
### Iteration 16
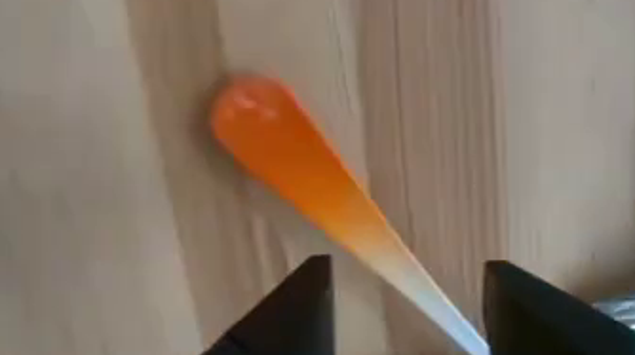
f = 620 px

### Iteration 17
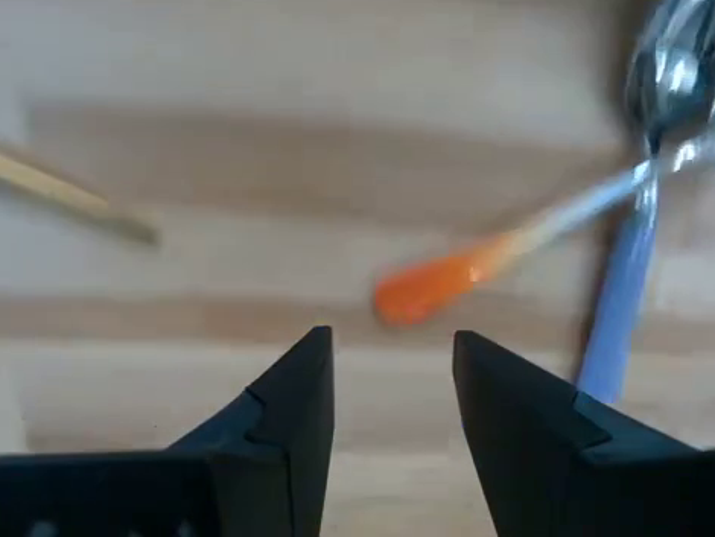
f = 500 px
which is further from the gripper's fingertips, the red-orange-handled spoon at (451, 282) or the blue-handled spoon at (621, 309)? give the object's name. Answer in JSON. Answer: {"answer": "blue-handled spoon"}
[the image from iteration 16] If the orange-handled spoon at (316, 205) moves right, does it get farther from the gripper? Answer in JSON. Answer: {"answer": false}
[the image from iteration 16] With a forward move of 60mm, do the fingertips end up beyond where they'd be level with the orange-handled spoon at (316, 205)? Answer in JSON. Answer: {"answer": true}
